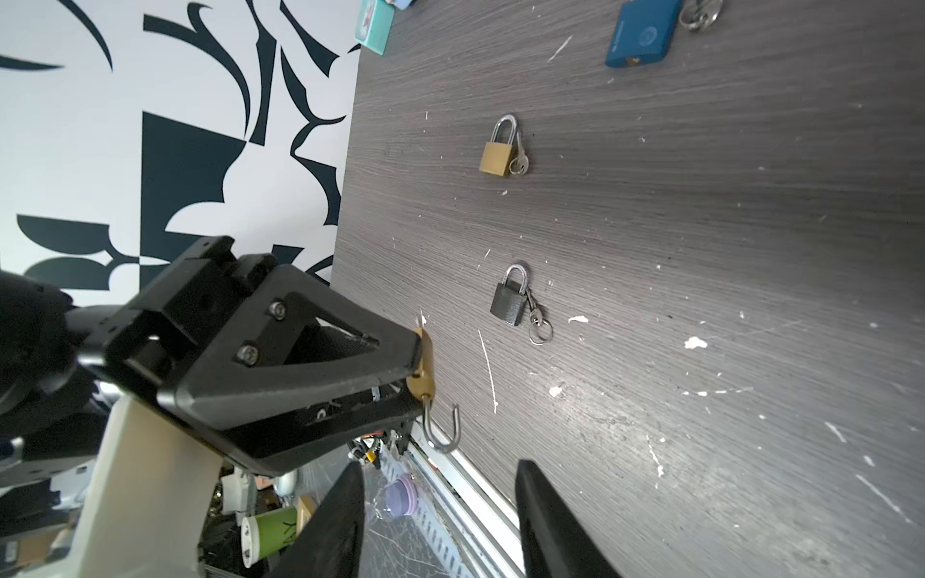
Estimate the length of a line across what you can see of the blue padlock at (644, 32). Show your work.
Real size ≈ 3.7 cm
Edge pixels: (616, 24), (669, 40)
Size in pixels = sqrt((669 - 616)^2 + (40 - 24)^2) = 55 px
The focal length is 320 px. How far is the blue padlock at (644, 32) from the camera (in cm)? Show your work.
Distance = focal length * real size / size in pixels = 320 * 3.7 / 55 = 21.5 cm
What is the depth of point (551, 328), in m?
0.275
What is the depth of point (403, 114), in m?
0.462
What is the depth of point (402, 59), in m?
0.468
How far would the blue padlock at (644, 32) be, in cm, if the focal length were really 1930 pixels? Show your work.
Distance = focal length * real size / size in pixels = 1930 * 3.7 / 55 = 129.8 cm
